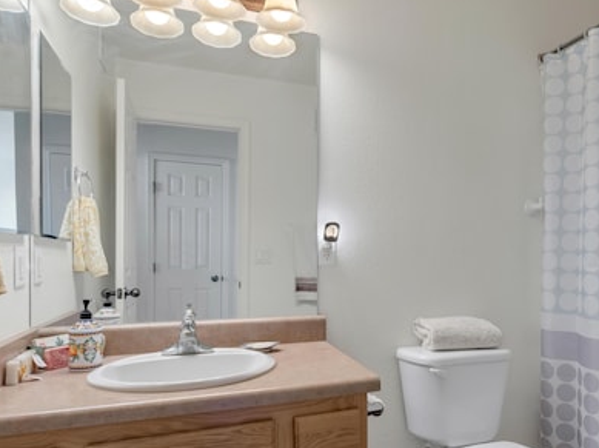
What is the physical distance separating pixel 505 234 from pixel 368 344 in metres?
0.85

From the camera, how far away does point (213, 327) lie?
5.25 ft

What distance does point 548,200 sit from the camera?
190cm

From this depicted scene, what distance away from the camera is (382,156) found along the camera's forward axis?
1.85 meters

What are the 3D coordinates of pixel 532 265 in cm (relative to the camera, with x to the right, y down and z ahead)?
(115, 20, 196)

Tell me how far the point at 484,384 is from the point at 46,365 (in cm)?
152

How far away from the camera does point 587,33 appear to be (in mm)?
1767

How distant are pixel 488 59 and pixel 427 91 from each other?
38 centimetres

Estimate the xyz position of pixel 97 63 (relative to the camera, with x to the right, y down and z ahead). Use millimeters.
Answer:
(-680, -548, 1686)

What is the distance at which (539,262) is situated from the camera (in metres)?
1.97

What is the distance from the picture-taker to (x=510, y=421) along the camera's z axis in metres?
1.88

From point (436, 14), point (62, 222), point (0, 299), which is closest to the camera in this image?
point (0, 299)

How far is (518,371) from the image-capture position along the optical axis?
6.26 feet

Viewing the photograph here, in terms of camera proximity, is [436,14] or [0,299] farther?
[436,14]

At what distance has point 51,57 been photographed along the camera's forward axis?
1.61 meters

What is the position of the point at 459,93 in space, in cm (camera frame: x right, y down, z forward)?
(75, -60, 195)

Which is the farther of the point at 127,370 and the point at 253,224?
the point at 253,224

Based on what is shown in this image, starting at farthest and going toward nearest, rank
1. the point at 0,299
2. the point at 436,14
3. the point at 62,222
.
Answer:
the point at 436,14
the point at 62,222
the point at 0,299

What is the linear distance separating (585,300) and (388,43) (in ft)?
4.59

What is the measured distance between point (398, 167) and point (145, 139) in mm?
988

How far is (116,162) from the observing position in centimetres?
166

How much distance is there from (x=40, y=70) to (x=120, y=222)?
526 mm

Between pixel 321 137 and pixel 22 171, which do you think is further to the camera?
pixel 321 137
